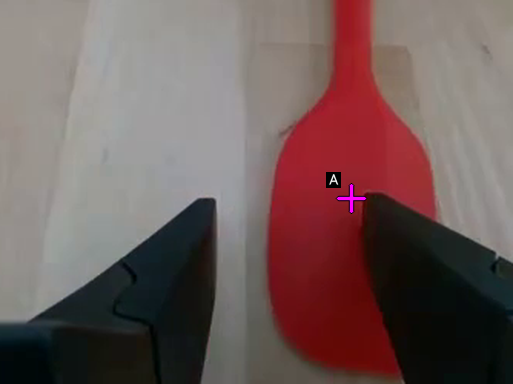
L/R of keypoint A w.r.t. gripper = right
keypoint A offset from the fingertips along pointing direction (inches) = 0.4
